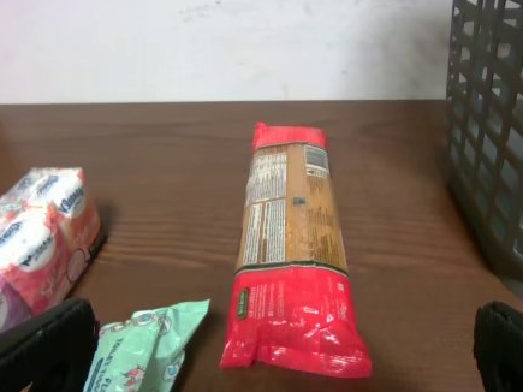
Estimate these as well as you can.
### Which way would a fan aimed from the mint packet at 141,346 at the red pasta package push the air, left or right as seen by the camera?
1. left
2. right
2.

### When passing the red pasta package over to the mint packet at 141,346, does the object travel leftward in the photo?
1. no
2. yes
2.

